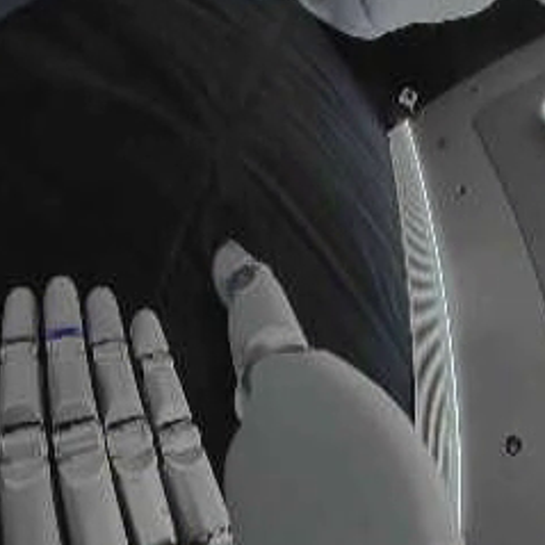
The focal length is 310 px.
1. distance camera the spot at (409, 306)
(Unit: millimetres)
The camera is 2065 millimetres from the spot at (409, 306).
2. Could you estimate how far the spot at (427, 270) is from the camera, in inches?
The camera is 83.5 inches from the spot at (427, 270).
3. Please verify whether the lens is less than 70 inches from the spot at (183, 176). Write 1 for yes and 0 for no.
1
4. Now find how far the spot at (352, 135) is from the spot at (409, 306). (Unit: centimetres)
About 102.1 centimetres apart.
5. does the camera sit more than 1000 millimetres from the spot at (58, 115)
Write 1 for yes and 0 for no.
0
